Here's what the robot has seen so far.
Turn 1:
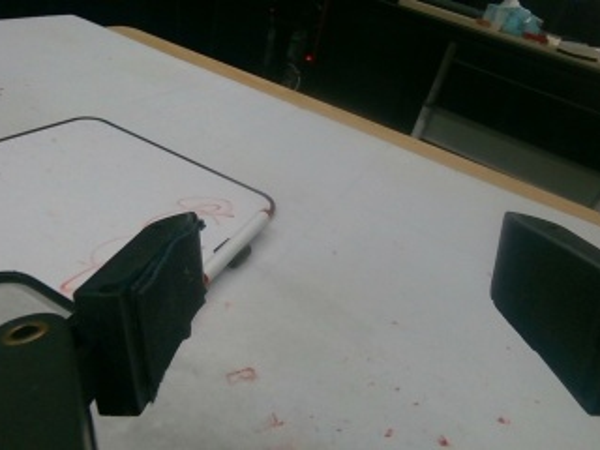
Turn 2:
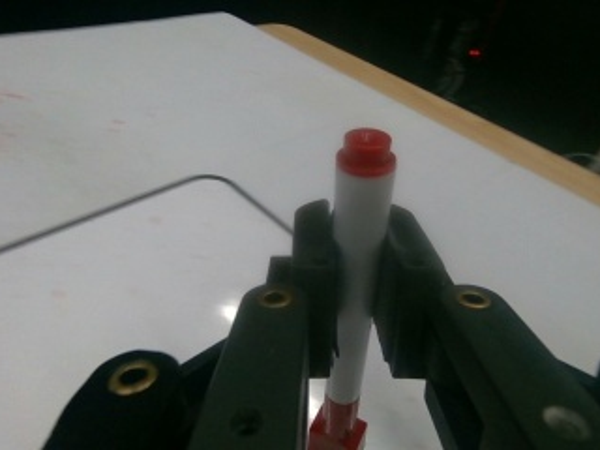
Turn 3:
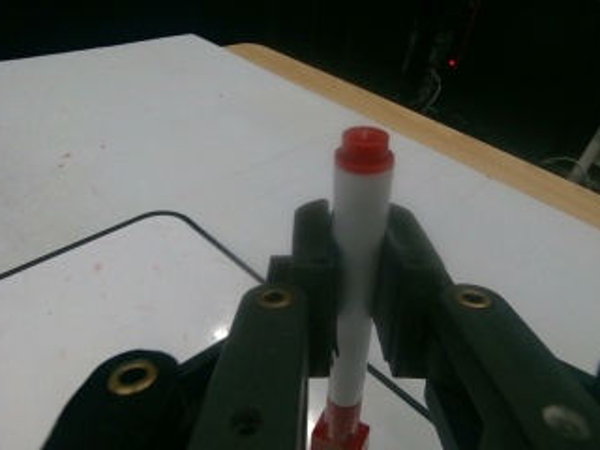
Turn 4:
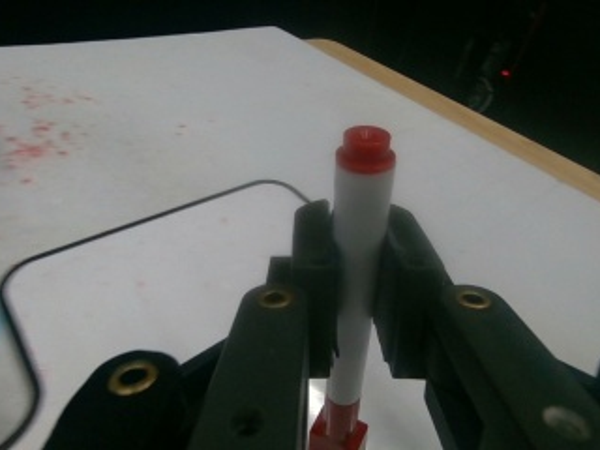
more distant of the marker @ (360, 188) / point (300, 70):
point (300, 70)
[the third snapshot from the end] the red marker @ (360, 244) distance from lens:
85 millimeters
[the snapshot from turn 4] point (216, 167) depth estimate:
273 millimeters
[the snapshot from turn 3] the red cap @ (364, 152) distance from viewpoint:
76 millimeters
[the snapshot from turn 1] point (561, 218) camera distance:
422 millimeters
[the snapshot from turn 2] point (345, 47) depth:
1334 millimeters
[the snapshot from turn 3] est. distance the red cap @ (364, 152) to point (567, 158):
1614 millimeters
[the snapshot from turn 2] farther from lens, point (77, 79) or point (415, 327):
point (77, 79)
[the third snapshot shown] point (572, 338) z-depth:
197 millimeters
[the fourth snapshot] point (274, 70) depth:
418 millimeters
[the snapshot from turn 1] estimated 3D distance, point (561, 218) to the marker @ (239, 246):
355 millimeters
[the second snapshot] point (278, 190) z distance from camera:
260 millimeters
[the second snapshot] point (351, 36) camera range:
1316 millimeters
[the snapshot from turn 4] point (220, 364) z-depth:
57 millimeters
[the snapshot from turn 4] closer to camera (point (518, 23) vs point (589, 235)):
point (589, 235)
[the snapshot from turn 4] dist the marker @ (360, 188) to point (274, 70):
373 millimeters
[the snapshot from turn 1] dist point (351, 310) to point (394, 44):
1648 millimeters
